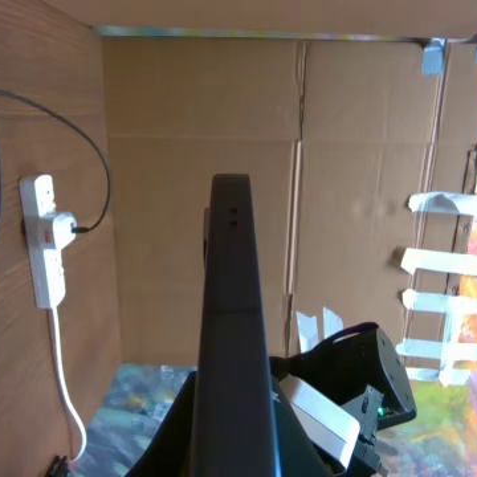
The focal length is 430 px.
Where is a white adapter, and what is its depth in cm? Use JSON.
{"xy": [49, 236], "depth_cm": 62.7}
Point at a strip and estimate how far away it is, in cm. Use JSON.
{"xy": [463, 264], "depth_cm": 105.9}
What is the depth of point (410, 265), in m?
1.061
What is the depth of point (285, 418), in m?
0.071
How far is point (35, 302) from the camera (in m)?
0.672
